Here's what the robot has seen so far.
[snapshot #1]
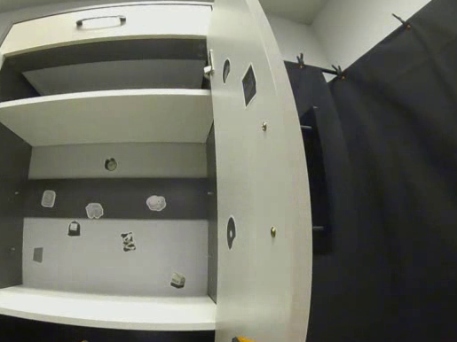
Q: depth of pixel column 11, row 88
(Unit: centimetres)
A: 51.0 cm
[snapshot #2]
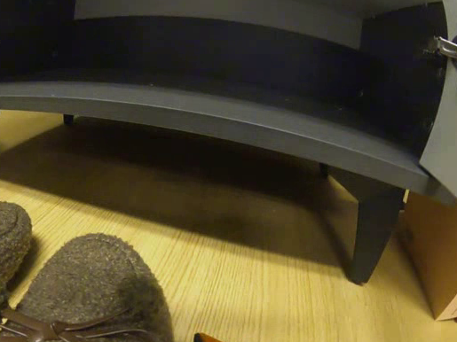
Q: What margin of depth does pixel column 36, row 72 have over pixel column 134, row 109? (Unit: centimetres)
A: 14.9 cm
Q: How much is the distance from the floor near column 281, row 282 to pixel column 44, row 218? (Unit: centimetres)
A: 22.3 cm
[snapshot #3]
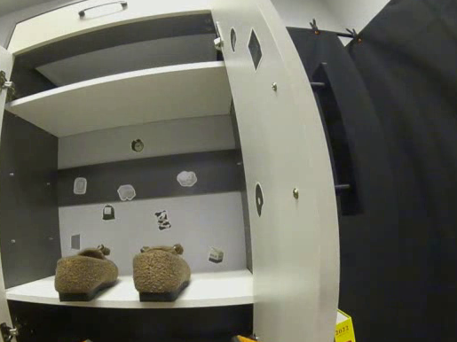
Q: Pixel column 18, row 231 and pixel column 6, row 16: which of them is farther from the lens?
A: pixel column 6, row 16
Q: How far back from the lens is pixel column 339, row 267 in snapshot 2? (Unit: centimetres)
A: 24.8 cm
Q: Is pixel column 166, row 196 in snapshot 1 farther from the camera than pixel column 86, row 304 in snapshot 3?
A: yes
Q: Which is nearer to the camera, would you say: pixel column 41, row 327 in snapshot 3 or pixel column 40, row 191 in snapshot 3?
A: pixel column 41, row 327 in snapshot 3
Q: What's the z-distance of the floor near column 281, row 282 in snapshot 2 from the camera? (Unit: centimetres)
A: 21.5 cm
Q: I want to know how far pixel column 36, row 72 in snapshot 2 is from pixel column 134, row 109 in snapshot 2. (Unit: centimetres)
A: 29.0 cm
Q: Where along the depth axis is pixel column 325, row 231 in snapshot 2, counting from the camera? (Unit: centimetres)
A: 30.0 cm
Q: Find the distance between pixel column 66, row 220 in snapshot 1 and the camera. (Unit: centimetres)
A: 63.2 cm
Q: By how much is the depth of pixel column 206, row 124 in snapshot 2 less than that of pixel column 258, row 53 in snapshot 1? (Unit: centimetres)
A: 6.0 cm
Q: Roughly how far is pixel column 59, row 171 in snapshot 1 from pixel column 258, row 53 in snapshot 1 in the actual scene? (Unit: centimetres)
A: 65.3 cm
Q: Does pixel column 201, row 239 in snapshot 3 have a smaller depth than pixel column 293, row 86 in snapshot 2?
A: no
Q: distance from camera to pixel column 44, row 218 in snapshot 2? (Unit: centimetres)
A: 21.8 cm
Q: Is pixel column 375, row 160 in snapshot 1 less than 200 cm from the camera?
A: yes
